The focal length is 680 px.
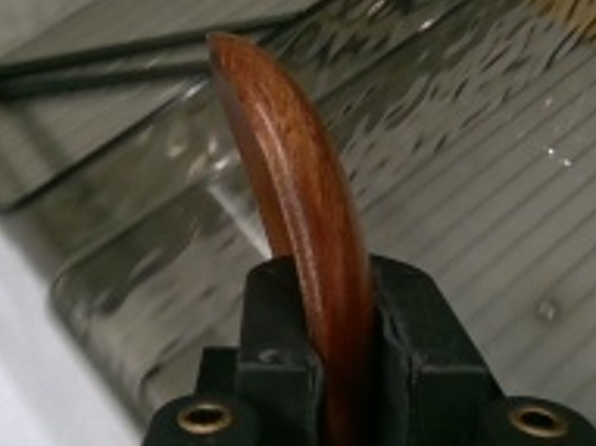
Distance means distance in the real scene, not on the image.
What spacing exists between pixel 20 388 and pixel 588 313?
200mm

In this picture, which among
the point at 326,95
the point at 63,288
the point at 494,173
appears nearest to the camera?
the point at 63,288

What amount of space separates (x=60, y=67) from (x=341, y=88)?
14.9cm

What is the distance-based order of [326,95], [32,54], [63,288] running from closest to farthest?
[63,288]
[326,95]
[32,54]

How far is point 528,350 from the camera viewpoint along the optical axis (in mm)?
229

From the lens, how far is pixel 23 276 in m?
0.258

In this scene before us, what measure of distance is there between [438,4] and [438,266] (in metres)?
0.094

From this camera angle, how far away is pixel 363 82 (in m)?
0.241

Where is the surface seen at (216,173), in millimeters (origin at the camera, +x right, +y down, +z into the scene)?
(-27, -16, 222)

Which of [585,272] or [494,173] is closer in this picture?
[585,272]

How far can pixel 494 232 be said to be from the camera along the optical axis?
0.841 ft

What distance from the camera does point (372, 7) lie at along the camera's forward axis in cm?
23.0

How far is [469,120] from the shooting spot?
0.278 m

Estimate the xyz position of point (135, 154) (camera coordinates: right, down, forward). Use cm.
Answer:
(-4.7, -2.0, 19.7)

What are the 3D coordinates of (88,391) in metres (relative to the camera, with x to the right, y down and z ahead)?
(-0.073, 0.059, 0.232)

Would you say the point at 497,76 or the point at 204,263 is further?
the point at 497,76

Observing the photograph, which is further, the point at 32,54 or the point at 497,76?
the point at 32,54

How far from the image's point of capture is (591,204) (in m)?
0.260

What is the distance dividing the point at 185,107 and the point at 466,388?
5.86 inches

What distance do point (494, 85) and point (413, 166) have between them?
46mm

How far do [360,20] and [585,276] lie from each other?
0.389 feet

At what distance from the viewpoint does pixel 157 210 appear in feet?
0.701

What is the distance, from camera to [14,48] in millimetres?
325
